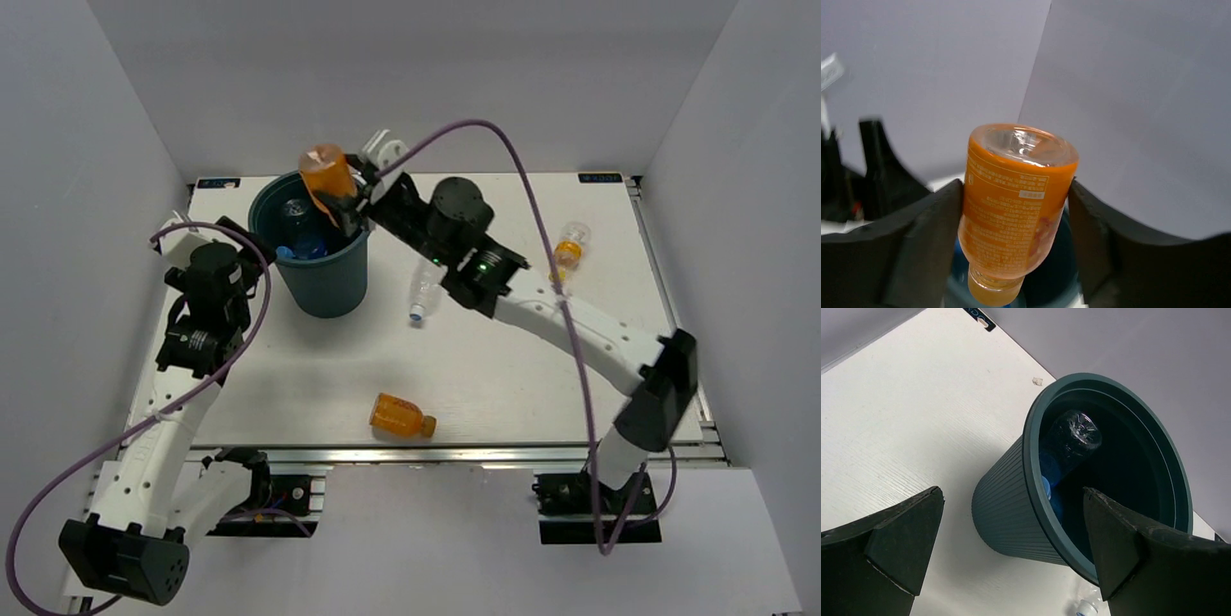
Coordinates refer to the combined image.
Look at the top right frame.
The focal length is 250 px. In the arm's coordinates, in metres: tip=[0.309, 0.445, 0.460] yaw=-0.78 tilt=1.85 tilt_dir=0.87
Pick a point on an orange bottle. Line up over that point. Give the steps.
Orange bottle: pixel (1016, 205)
Spot straight below the gripper: (1015, 185)
Offset right in the picture ≈ -0.001 m
Offset up in the picture ≈ -0.028 m
Picture right, in the arm's axes = (cos(yaw), sin(yaw)) = (cos(-0.78), sin(-0.78)) = (0.711, -0.703)
Picture up, in the arm's axes = (-sin(yaw), cos(yaw)) = (0.703, 0.711)
Move = offset right · picture right + offset up · picture up = -0.001 · (0.711, -0.703) + (-0.028) · (0.703, 0.711) = (-0.020, -0.019) m
Goal = tip + move = (0.309, 0.445) + (-0.020, -0.019) = (0.289, 0.426) m
Distance to move = √((-0.020)² + (-0.019)²) = 0.028 m
Lined up before moving (within 0.02 m)? 0.028 ≥ 0.02, so no
